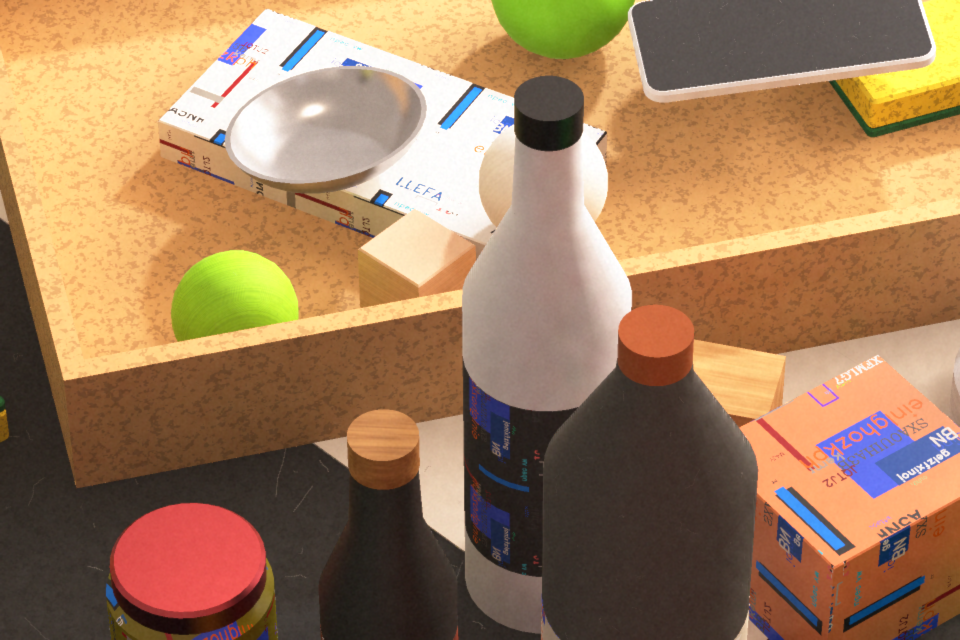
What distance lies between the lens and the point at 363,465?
150.1 cm

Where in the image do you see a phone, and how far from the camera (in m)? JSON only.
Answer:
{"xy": [772, 43], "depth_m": 1.947}

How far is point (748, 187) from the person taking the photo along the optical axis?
6.421 ft

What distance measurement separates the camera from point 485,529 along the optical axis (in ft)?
5.577

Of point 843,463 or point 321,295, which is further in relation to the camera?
point 321,295

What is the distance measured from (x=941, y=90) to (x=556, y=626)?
56.6cm

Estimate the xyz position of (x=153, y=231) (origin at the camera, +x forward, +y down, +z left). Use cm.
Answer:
(193.4, -4.7, 17.3)

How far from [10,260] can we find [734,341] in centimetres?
38.6

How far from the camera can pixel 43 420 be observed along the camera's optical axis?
183.8cm

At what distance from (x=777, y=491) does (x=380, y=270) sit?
0.915 ft

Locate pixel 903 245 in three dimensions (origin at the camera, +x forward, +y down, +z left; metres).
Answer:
(1.839, -0.038, -0.214)

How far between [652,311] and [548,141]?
13.4 cm

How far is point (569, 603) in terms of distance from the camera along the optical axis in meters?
1.503

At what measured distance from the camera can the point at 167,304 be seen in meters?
1.893

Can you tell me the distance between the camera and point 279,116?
76.66 inches

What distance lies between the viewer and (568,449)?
1473 millimetres

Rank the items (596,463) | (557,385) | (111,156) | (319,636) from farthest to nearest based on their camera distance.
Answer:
(111,156), (319,636), (557,385), (596,463)
